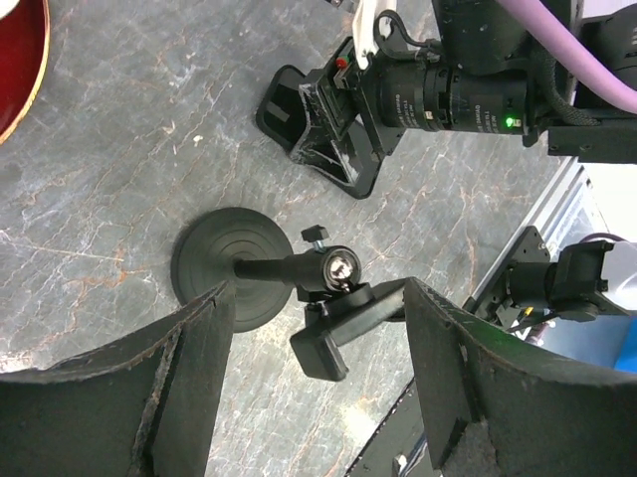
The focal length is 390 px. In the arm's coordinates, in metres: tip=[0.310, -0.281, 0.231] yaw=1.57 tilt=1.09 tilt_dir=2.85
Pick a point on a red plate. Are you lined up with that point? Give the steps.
Red plate: at (25, 29)
Going straight down, the gripper lands at: (199, 292)
Offset right in the image ≈ -0.133 m
Offset up in the image ≈ 0.185 m
Image right, in the arm's axes = (cos(yaw), sin(yaw)) = (cos(1.57), sin(1.57)) = (0.001, 1.000)
Image up, in the arm's axes = (-sin(yaw), cos(yaw)) = (-1.000, 0.001)
Move = offset right × image right + offset up × image up = -0.133 × (0.001, 1.000) + 0.185 × (-1.000, 0.001) = (-0.185, -0.133) m
Target = tip + move = (0.310, -0.281) + (-0.185, -0.133) = (0.125, -0.414) m
Distance to move = √((-0.185)² + (-0.133)²) = 0.228 m
Lined up (within 0.02 m)? 0.228 ≥ 0.02, so no
